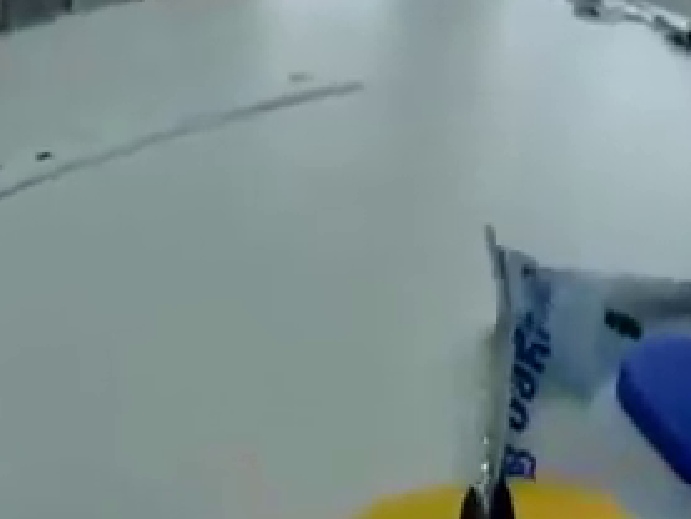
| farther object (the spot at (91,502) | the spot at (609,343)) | the spot at (609,343) |
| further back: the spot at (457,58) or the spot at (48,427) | the spot at (457,58) |
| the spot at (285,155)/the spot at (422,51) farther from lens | the spot at (422,51) |
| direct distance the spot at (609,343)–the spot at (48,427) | 18.4 centimeters |
